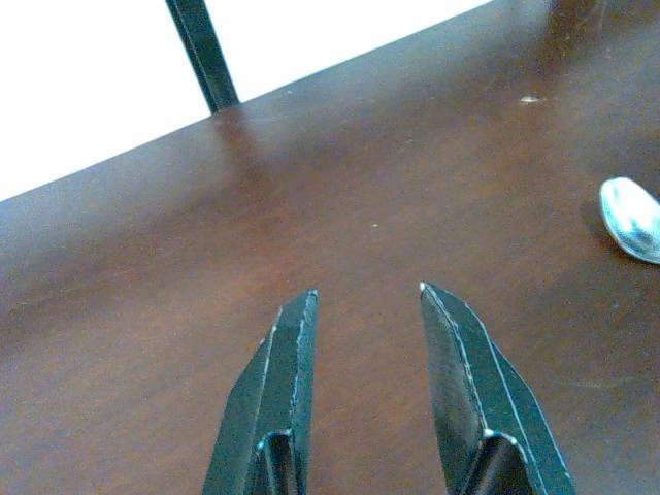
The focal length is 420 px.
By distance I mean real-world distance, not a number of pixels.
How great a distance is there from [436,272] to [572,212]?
11.4cm

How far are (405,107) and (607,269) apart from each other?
280 mm

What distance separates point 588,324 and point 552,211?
0.101 metres

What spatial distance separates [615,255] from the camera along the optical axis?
0.896 feet

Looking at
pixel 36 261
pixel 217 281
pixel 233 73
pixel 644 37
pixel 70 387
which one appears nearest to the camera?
pixel 70 387

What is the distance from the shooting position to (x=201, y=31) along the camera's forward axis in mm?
542

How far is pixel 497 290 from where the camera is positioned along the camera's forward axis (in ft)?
0.886

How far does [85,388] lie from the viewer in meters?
0.274

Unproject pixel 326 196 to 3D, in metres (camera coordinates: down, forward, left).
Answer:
(-0.045, 0.379, 0.007)

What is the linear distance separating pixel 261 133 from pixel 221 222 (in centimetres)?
15.9

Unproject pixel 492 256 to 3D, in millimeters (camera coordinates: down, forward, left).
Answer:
(7, 292, -109)

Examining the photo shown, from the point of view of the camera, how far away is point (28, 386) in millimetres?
283

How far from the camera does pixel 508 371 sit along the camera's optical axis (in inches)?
2.99

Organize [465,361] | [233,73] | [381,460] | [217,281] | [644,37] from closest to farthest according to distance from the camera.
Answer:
[465,361]
[381,460]
[217,281]
[644,37]
[233,73]

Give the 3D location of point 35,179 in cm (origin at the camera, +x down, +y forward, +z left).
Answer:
(-8.6, 53.8, 38.4)

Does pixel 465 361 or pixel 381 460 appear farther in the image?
pixel 381 460

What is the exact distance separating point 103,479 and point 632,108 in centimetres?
50.4

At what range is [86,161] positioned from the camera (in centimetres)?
55.4

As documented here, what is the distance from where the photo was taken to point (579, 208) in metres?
0.310

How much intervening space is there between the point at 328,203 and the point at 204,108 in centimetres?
31.8

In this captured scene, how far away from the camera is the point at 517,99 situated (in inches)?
17.25

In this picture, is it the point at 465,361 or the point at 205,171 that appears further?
the point at 205,171

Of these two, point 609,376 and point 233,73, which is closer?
point 609,376
